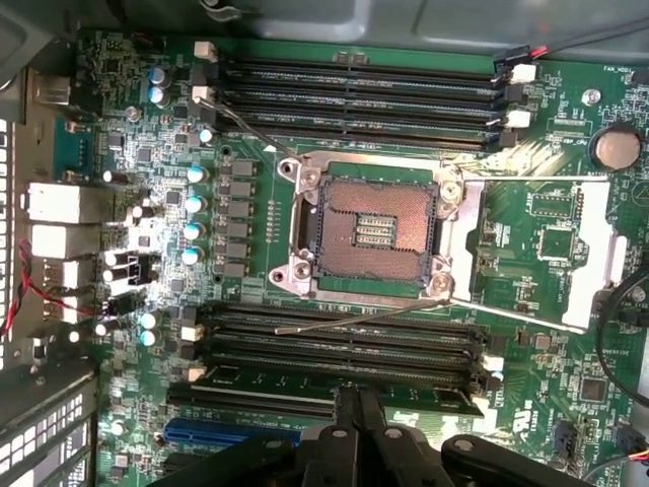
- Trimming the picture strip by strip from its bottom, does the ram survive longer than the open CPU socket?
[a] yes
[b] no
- [b]
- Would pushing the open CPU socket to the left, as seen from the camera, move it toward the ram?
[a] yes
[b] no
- [a]
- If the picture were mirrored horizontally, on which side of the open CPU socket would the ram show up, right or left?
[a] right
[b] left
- [a]
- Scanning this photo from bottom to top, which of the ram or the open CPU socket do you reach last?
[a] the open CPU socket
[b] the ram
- [a]
